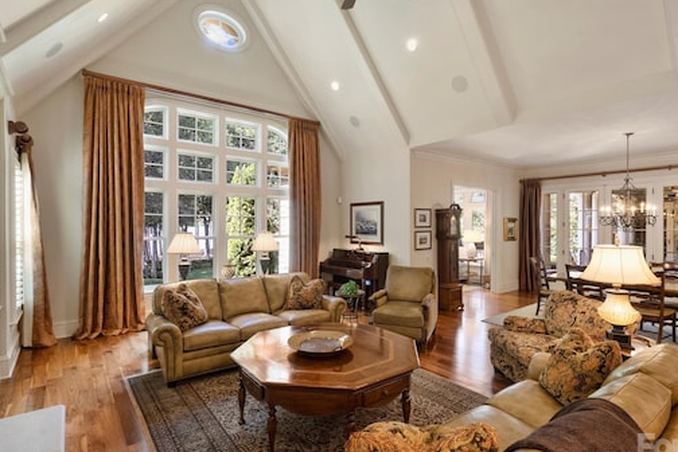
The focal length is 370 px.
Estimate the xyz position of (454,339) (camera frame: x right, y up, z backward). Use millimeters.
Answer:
(1470, -1446, -4623)

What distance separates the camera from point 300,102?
266 inches

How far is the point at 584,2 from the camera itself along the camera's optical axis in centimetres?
349

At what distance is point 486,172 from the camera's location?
7513 mm

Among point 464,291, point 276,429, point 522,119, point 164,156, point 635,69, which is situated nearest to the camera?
point 276,429

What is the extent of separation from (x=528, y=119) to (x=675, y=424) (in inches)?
161

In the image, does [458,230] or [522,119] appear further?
[458,230]

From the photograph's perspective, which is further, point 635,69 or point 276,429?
point 635,69

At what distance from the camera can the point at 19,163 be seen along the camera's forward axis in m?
4.18

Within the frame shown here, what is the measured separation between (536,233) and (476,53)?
5092 millimetres

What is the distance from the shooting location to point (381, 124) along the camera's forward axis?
19.6ft

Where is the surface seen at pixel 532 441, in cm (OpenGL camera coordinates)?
(52, -58, -97)

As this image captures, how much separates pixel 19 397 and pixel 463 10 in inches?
220

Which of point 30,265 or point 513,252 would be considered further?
point 513,252

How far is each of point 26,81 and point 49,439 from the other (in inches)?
142

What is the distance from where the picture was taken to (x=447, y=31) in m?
4.31

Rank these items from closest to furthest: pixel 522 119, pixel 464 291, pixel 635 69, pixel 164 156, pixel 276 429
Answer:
pixel 276 429
pixel 635 69
pixel 522 119
pixel 164 156
pixel 464 291

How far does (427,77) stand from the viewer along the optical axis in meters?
4.93

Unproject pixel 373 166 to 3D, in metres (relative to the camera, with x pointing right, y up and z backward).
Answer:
(0.64, 1.09, -6.65)

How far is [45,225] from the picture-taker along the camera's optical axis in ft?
15.5

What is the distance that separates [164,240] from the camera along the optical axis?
5.55m

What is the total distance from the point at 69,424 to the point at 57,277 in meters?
2.81

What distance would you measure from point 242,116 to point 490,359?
16.9 ft
